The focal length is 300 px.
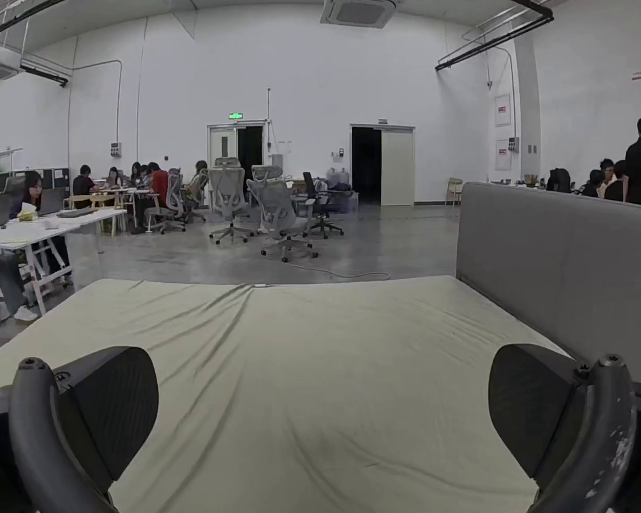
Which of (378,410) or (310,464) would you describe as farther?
(378,410)

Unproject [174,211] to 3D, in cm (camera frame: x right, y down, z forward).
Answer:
(-247.0, -68.0, 455.8)

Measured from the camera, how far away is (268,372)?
84.0 cm

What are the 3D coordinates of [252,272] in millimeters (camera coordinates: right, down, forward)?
(-697, 177, 3019)

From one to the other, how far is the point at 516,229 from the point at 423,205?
22.580 ft

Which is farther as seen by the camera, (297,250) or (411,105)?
(411,105)

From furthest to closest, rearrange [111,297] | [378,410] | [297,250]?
1. [297,250]
2. [111,297]
3. [378,410]

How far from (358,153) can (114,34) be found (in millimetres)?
7678

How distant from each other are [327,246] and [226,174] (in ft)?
5.546

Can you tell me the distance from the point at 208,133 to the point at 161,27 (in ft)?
10.963

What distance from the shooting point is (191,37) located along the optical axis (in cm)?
547.4

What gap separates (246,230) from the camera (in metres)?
4.456

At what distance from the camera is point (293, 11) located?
5.593 meters

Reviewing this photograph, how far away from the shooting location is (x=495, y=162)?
698.7 centimetres

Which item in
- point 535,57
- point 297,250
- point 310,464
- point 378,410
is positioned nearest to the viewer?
point 310,464

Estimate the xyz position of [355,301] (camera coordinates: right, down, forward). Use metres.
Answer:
(0.155, 0.203, 1.300)

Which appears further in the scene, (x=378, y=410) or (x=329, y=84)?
(x=329, y=84)

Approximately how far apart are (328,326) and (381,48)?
7591mm

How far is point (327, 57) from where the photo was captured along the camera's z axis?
6094mm

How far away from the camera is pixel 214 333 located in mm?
1022

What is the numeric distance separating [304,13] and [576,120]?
7.235 metres

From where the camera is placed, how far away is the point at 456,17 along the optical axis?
5.560 m

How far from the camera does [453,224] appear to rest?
5198 millimetres
